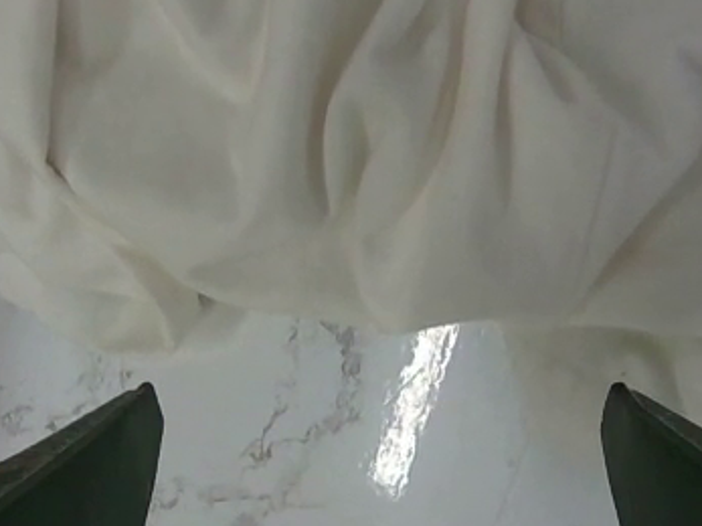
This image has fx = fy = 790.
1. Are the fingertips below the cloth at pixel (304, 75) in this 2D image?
Yes.
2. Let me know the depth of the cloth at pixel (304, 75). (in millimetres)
196 mm.
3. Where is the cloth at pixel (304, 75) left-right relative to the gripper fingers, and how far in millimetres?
Left 18 mm.
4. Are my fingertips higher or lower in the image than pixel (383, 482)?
Higher.
